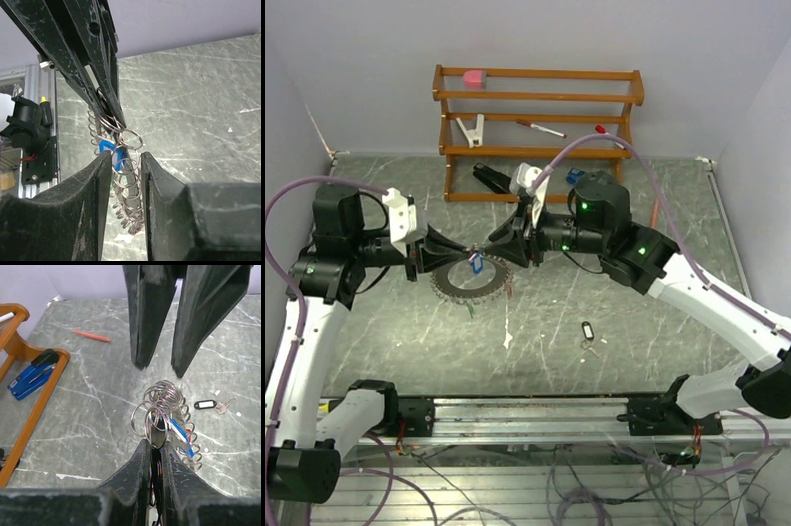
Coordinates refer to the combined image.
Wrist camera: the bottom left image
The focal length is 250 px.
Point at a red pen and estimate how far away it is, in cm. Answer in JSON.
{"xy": [92, 337], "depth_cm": 72.5}
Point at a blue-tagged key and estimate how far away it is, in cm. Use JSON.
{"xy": [181, 440], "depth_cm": 14.8}
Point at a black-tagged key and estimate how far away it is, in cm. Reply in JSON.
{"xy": [206, 405], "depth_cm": 54.2}
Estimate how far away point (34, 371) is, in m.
0.618
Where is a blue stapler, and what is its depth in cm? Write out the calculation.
Pixel: (32, 375)
Edges: (13, 396), (58, 354)
Span in pixels = sqrt((58 - 13)**2 + (396 - 354)**2) = 62 px
Physical span ~ 15.3 cm
Distance = focal length * physical span / span in pixels = 250 * 15.3 / 62 = 61.7 cm
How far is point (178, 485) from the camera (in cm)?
8.1
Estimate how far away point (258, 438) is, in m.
0.489
